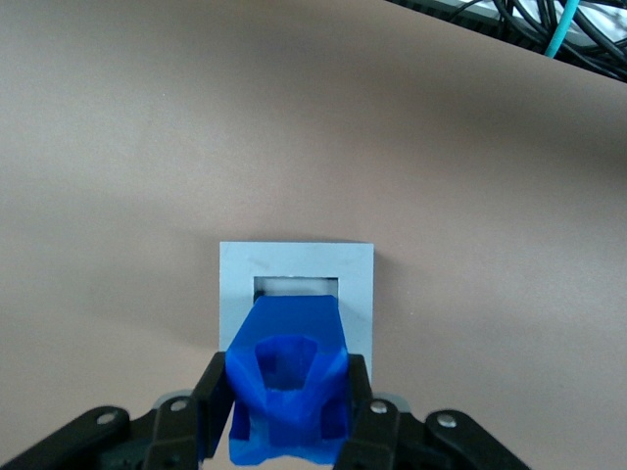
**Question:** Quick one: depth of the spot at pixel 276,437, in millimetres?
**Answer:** About 129 millimetres from the camera.

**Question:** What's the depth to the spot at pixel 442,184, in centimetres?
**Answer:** Looks like 29.8 centimetres.

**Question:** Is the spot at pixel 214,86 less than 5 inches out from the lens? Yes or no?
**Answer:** No

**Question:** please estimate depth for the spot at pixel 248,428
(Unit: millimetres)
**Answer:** Its depth is about 136 millimetres.

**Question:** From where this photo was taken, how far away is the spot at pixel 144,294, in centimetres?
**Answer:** Depth: 29.8 centimetres.

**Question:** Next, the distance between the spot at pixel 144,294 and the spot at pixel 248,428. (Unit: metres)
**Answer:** Roughly 0.199 metres.

